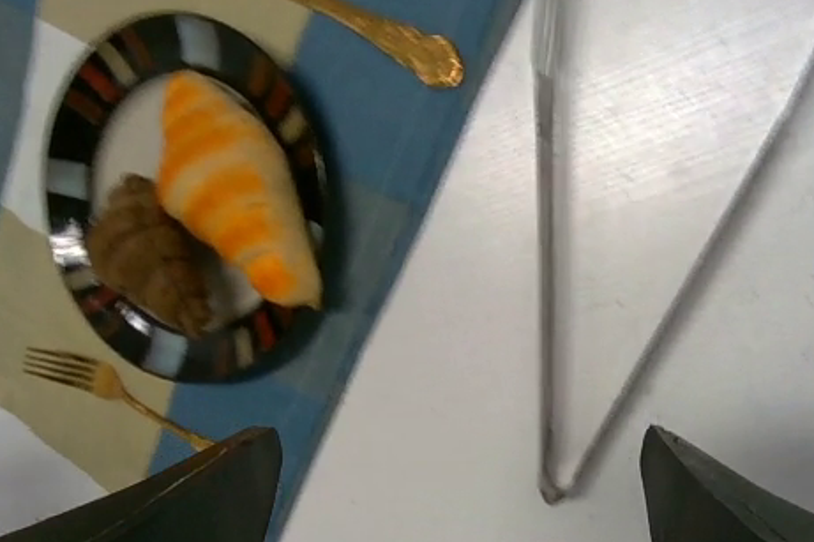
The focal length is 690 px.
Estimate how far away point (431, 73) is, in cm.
37.4
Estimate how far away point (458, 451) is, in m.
0.411
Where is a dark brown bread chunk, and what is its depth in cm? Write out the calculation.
Position in the image: (140, 248)
Edge pixels: (99, 214), (204, 280)
Size in pixels = √((204 − 99)² + (280 − 214)²) = 124 px
Actual size ≈ 6.8 cm
Depth = focal length × actual size ÷ size in pixels = 690 × 6.8 ÷ 124 = 37.8 cm
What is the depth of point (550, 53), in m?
0.353
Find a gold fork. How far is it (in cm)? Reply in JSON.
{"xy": [57, 366], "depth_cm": 51.3}
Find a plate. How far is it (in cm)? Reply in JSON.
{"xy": [105, 127], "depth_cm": 44.4}
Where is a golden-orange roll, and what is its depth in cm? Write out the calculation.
Position in the image: (226, 182)
Edge pixels: (163, 119), (317, 264)
Size in pixels = √((317 − 163)² + (264 − 119)²) = 212 px
Actual size ≈ 12.0 cm
Depth = focal length × actual size ÷ size in pixels = 690 × 12.0 ÷ 212 = 39.1 cm
